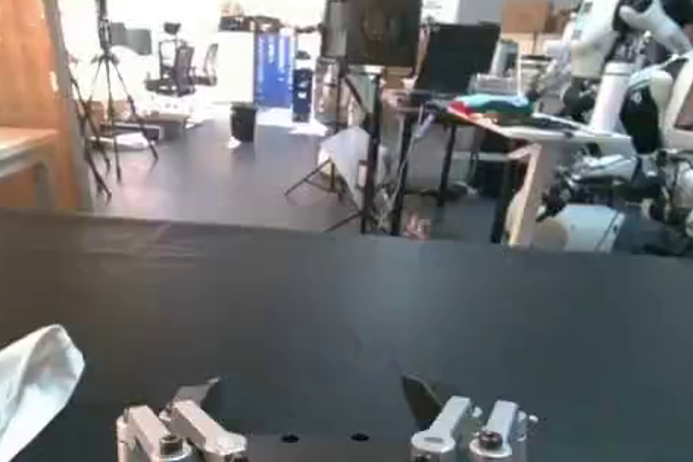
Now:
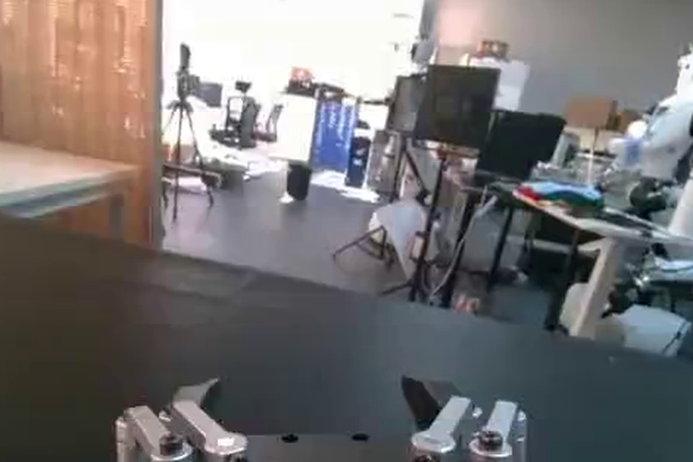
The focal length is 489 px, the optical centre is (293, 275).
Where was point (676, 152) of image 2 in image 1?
[602, 48]
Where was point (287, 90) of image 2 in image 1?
[220, 27]
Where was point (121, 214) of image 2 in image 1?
[46, 182]
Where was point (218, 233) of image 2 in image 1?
[167, 188]
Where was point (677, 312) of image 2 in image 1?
[611, 205]
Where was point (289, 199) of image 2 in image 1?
[235, 143]
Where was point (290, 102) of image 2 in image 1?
[225, 39]
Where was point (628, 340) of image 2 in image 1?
[570, 239]
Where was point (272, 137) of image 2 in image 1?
[211, 80]
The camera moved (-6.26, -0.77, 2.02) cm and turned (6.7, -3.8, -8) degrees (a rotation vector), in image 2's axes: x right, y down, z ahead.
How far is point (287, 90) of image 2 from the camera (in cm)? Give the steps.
In image 1: (220, 27)
Lens distortion: small
Corrected for the turn = (220, 27) rotated by (-6.7, 3.8, 8) degrees = (285, 91)
Shift in x = 285 - 287 = -2 px, too small to triangulate
Depth by eye: about 655.7 cm
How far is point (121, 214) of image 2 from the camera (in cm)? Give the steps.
In image 1: (46, 182)
Lens distortion: small
Corrected for the turn = (46, 182) rotated by (-6.7, 3.8, 8) degrees = (100, 212)
Shift in x = 100 - 121 = -21 px
Pixels from centre = 100 - 293 = -193 px
Depth = (focal length * move right - pixels from centre * move ahead) / shift = (489 * (-6.26) - (-193) * 2.02) / (-21) = (-3061.14 - (-389.86)) / (-21) = -2671.28 / (-21) = 127.2 cm
